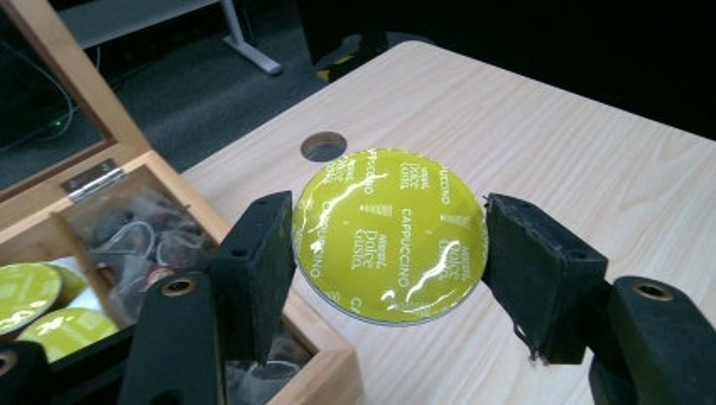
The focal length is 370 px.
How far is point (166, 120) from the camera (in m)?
1.612
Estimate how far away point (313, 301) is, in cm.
27.5
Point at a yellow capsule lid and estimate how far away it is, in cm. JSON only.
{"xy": [389, 233], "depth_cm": 8.3}
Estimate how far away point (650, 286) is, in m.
0.065
